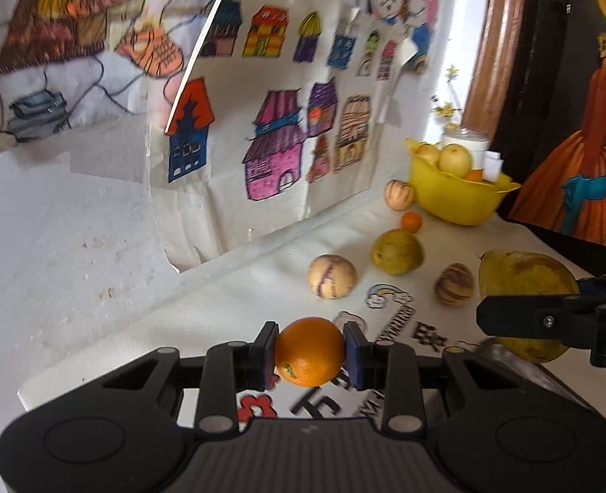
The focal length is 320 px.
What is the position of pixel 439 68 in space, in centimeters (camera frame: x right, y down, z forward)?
(26.7, -35.3, 52.4)

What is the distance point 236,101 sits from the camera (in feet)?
0.81

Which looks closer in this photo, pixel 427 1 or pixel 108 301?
pixel 108 301

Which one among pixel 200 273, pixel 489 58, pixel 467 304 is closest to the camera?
pixel 200 273

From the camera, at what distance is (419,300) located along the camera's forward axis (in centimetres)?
35.0

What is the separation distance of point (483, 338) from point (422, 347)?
83 millimetres

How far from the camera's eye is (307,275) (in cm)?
35.8

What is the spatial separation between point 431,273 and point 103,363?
381 mm

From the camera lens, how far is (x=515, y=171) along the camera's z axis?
74.6 cm

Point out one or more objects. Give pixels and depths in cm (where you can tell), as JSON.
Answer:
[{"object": "green-yellow pear", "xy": [397, 251], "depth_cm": 35.3}, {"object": "white tablecloth", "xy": [229, 299], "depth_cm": 30.7}, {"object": "large pear", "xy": [525, 281], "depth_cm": 12.6}, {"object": "small orange fruit", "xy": [412, 222]}, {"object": "striped pale melon", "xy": [332, 276], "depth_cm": 31.3}]

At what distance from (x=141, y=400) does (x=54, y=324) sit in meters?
0.21

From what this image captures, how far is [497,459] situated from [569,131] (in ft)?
3.35

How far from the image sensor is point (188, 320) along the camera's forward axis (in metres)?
0.28

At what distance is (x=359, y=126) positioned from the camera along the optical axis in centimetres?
40.9

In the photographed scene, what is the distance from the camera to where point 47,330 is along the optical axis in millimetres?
194

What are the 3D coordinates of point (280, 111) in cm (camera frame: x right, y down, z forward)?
(-2.2, -12.9, 28.9)

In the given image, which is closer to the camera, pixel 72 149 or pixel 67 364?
pixel 72 149

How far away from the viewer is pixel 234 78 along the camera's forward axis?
23.0cm
